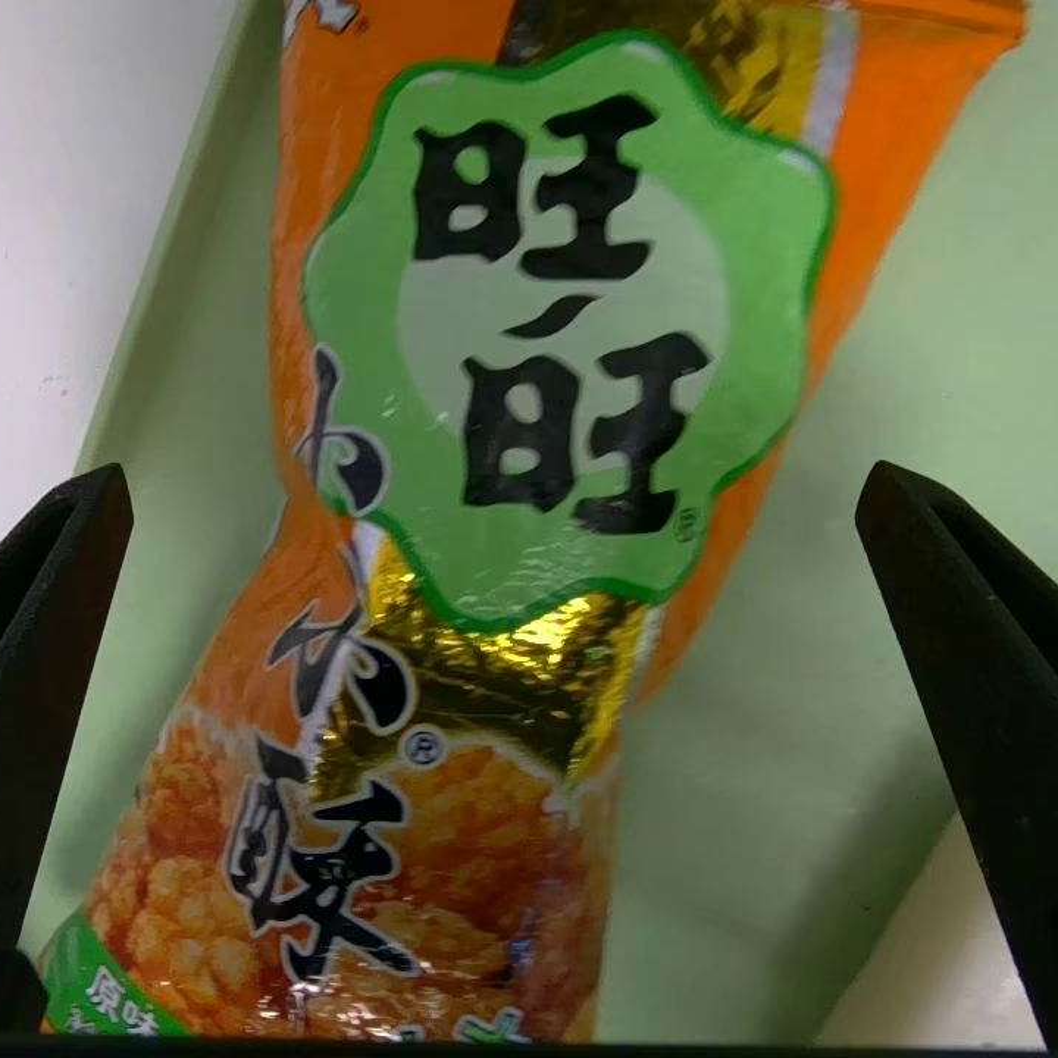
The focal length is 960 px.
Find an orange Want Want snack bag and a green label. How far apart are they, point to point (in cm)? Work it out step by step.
Orange Want Want snack bag: pixel (600, 178), depth ≈ 11.6 cm
Green label: pixel (560, 269), depth ≈ 11.5 cm
Gap across the image ≈ 1.3 cm
Depth gap = 11.6 - 11.5 = 0.1 cm
Straight-line distance = √(gap across the image² + depth gap²) = √(1.3² + 0.1²) = 1.3 cm
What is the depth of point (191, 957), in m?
0.13
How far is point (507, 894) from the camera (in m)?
0.12
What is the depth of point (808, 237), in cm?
11.6
